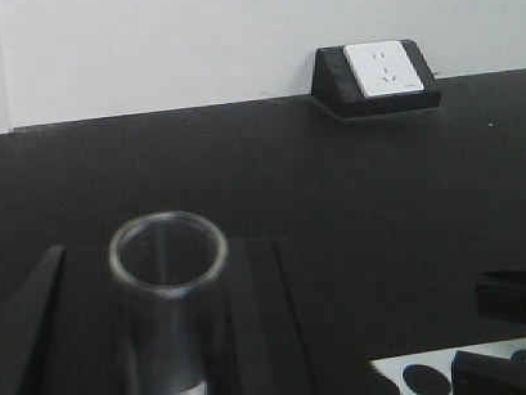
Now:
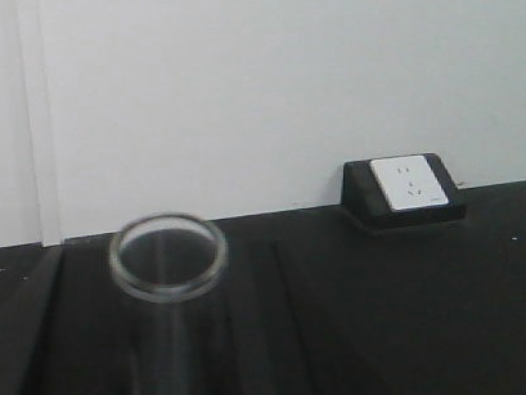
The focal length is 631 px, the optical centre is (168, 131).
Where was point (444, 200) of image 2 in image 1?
[419, 86]
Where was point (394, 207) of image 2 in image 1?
[367, 94]
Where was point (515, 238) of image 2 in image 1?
[491, 126]
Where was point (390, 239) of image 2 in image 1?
[362, 127]
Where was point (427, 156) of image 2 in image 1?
[403, 42]
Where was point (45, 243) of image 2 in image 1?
out of view
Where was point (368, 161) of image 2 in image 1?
[342, 47]
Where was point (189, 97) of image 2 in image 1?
out of view
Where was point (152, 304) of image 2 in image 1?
moved
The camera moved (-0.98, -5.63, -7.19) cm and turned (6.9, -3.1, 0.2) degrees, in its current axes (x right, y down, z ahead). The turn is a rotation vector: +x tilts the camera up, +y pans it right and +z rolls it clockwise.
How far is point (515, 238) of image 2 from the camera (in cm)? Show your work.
In image 1: (491, 126)
Lens distortion: too large to triangulate
Depth by eye ~ 85.4 cm
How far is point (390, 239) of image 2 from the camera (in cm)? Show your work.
In image 1: (362, 127)
Lens distortion: small
Corrected for the turn = (362, 127) rotated by (-6.9, 3.1, -0.2) degrees = (402, 203)
Parallax in y = 203 - 239 = -36 px
Pixels from centre = 203 - 131 = 72 px
Depth = (focal length * move down - pixels from centre * move ahead) / parallax = (631 * (-5.63) - 72 * (-7.19)) / (-36) = (-3552.53 - (-517.68)) / (-36) = -3034.85 / (-36) = 84.3 cm
